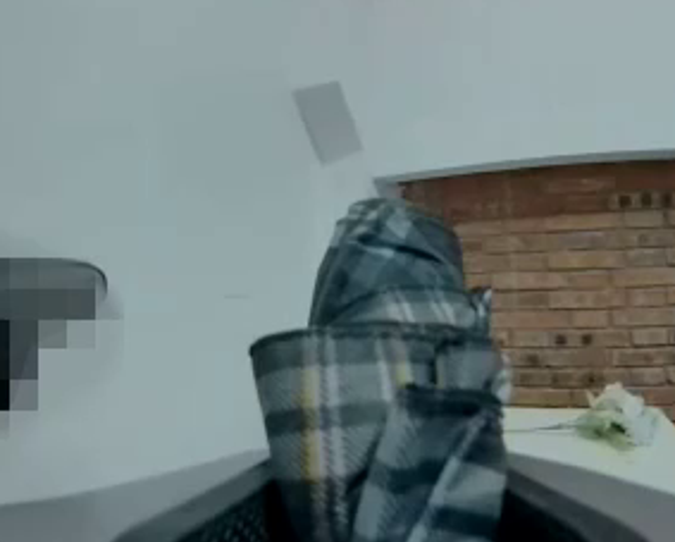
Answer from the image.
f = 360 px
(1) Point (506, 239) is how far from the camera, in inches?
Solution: 41.0
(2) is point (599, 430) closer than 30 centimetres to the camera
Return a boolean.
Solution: false
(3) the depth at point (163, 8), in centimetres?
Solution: 59.2
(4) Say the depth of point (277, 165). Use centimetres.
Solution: 92.9
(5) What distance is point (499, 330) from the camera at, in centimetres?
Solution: 103.2
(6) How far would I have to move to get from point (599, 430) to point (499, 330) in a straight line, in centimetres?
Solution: 48.1
